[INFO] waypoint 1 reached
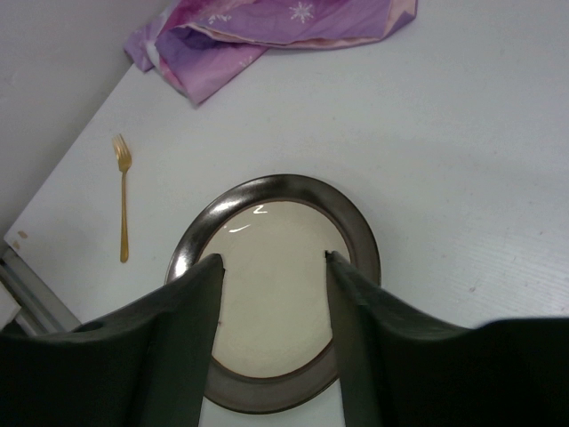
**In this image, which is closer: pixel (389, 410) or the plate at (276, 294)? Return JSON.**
{"answer": "pixel (389, 410)"}

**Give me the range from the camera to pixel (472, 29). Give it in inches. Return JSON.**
{"answer_in": 14.9}

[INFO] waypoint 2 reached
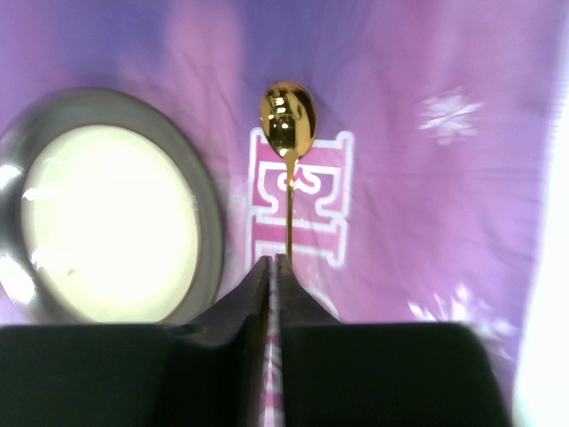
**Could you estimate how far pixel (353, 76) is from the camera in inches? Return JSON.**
{"answer_in": 10.0}

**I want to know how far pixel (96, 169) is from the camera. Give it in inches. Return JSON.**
{"answer_in": 12.1}

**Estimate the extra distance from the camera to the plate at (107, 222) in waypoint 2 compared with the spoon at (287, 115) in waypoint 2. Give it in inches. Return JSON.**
{"answer_in": 2.2}

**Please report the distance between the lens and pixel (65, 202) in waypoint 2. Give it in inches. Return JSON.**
{"answer_in": 12.6}

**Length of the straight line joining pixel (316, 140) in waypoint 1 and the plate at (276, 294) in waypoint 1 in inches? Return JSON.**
{"answer_in": 7.0}

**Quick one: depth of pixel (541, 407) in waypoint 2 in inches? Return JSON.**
{"answer_in": 9.8}

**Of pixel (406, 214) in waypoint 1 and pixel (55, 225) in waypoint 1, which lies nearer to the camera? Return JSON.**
{"answer": "pixel (406, 214) in waypoint 1"}

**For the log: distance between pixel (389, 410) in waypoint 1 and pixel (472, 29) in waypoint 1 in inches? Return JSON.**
{"answer_in": 17.2}

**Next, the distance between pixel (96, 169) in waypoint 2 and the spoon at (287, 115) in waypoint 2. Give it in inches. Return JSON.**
{"answer_in": 7.0}

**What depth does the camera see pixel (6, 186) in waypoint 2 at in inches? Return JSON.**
{"answer_in": 12.5}

